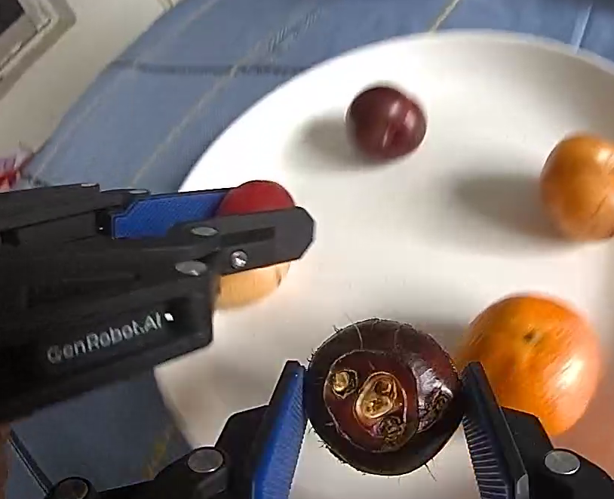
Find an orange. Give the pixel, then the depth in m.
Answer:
(534, 358), 0.116 m

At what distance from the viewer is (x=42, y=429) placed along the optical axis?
0.236 metres

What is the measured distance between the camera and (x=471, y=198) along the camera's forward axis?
20.5 centimetres

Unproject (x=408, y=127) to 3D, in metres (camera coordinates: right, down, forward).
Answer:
(0.047, -0.058, 0.210)

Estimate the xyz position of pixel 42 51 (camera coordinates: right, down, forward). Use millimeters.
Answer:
(-771, -546, 1076)

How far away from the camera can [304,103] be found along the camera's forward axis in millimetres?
260

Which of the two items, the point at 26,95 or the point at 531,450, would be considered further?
the point at 26,95

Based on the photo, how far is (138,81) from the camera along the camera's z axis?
436 millimetres

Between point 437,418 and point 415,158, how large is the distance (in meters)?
0.157

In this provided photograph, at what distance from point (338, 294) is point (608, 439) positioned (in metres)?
0.124

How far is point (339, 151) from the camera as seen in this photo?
0.253m

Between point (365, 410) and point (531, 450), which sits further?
point (365, 410)

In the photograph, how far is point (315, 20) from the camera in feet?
1.267

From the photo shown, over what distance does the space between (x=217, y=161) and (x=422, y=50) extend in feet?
0.430

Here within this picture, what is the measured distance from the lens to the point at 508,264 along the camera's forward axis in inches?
7.06

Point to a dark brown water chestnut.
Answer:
(383, 395)

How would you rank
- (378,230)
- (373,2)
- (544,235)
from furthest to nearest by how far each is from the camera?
(373,2)
(378,230)
(544,235)

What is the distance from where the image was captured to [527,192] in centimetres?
19.5

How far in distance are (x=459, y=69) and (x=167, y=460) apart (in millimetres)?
253
